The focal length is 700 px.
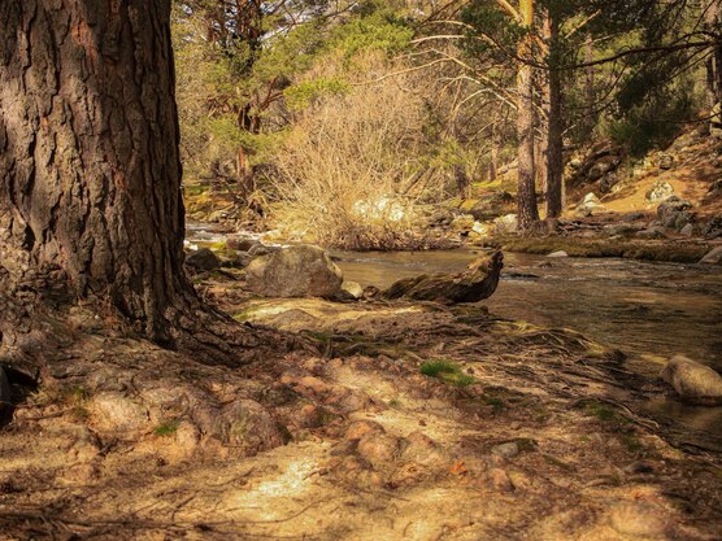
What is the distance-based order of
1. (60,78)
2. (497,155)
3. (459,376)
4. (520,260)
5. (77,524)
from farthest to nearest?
(497,155) > (520,260) > (459,376) > (60,78) > (77,524)

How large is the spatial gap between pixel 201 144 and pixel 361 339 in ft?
90.9

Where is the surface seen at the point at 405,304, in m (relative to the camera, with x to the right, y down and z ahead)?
(0.43, 0.32, 6.68)

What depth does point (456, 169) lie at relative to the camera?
31253mm

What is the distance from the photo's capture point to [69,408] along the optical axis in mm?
2833

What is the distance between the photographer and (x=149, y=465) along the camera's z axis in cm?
259

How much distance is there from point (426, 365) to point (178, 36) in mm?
25205

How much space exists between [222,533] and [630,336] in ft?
17.3

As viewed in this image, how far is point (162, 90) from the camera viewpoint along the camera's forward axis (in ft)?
11.4

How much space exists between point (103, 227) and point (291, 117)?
2196 centimetres

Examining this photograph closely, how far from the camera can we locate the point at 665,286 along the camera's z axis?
33.1 ft

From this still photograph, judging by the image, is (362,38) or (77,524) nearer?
(77,524)

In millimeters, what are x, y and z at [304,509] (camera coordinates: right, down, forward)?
(-189, 798, 2326)

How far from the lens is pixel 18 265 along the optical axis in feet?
10.3

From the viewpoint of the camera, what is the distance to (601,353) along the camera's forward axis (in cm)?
528

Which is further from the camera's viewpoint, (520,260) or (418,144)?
(418,144)

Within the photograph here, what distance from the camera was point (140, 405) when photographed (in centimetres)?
286

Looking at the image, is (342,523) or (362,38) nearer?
(342,523)

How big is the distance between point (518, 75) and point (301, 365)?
59.4 ft

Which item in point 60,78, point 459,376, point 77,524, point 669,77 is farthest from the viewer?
point 669,77

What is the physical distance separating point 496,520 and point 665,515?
546 millimetres

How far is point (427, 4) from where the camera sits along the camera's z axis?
30848 mm

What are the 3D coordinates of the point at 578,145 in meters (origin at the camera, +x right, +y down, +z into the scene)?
(8.17, -4.68, 26.30)
